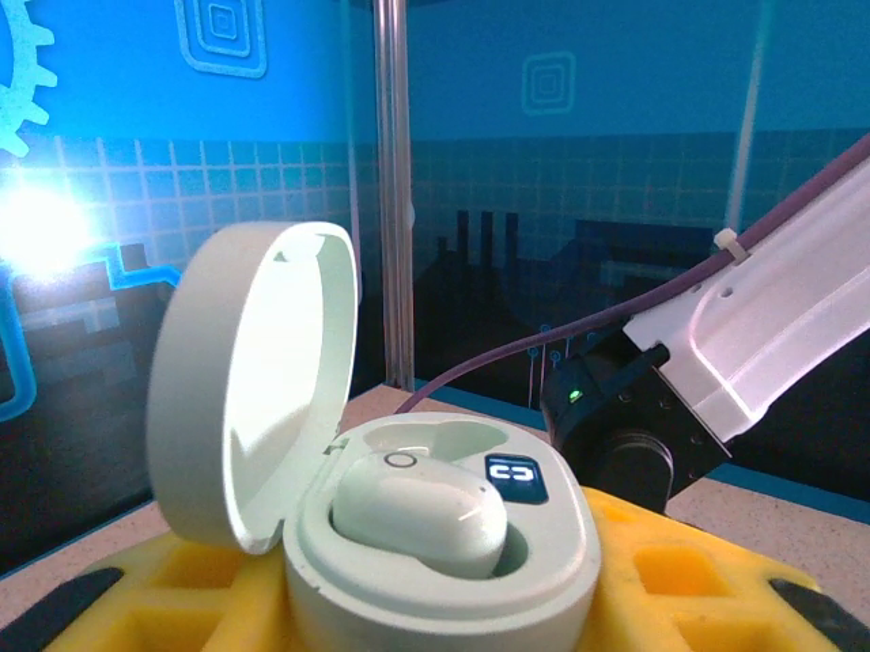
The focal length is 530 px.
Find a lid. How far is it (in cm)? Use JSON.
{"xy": [252, 367], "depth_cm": 7.3}
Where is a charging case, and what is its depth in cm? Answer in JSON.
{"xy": [249, 455], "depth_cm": 7.4}
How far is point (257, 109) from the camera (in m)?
0.670
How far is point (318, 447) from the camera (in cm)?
9.0
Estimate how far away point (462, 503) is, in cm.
5.9
